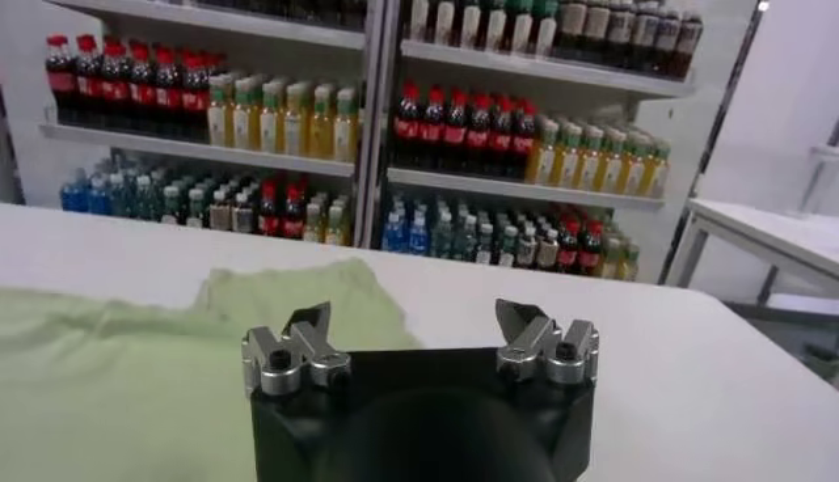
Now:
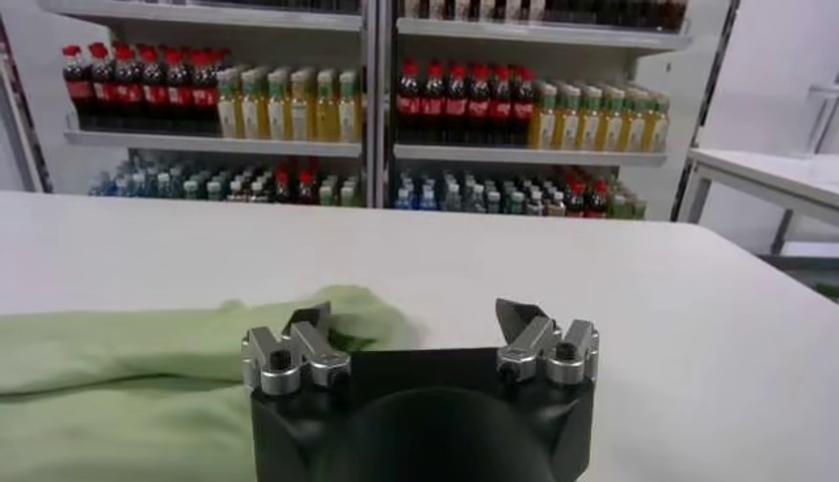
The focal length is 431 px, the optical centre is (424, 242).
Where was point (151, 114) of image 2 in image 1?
[136, 114]
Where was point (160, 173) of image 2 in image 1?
[141, 175]
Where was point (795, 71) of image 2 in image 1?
[789, 127]
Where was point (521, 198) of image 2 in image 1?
[514, 232]
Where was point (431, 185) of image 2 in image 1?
[423, 211]
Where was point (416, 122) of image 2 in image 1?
[412, 146]
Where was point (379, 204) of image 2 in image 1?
[367, 228]
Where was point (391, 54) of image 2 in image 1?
[392, 75]
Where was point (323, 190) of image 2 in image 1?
[310, 207]
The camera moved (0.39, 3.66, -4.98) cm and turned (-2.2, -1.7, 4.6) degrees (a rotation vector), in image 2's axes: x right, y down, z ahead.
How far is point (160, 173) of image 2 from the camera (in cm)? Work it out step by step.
In image 1: (141, 175)
Lens distortion: small
With the camera's turn undone = (141, 175) rotated by (2.2, 1.7, -4.6) degrees = (152, 182)
Disparity in y = 182 - 173 = 9 px, too small to triangulate
Depth ≈ 138.5 cm
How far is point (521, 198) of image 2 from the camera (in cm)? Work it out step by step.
In image 1: (514, 232)
Lens distortion: small
With the camera's turn undone = (514, 232) rotated by (2.2, 1.7, -4.6) degrees = (526, 208)
Disparity in y = 208 - 198 = 10 px
Pixels from centre = 208 - 242 = -34 px
Depth = (focal length * move down - pixels from centre * move ahead) / disparity = (431 * 3.66 - (-34) * (-4.98)) / 10 = (1577.46 - 169.32) / 10 = 1408.14 / 10 = 140.8 cm
